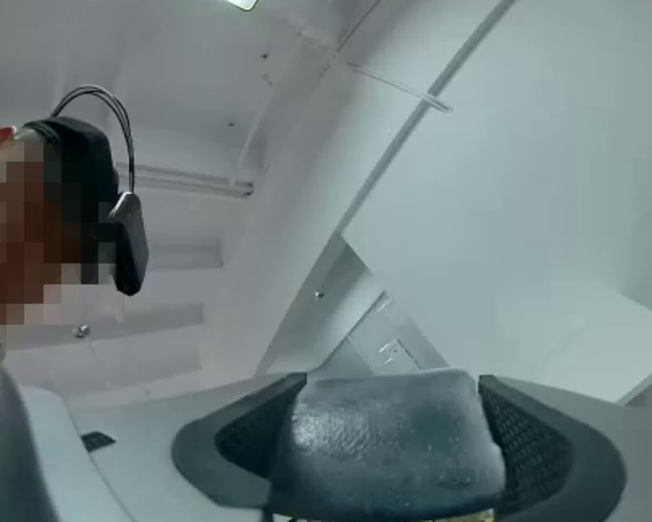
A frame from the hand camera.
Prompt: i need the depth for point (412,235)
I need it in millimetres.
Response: 1373mm

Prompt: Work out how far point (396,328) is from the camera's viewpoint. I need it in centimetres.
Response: 404.0cm

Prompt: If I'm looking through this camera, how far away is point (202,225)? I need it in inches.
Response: 123.4in

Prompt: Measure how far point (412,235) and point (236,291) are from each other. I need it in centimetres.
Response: 254.4cm

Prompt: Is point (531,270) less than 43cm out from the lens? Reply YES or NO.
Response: NO

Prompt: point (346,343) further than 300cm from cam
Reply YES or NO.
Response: YES

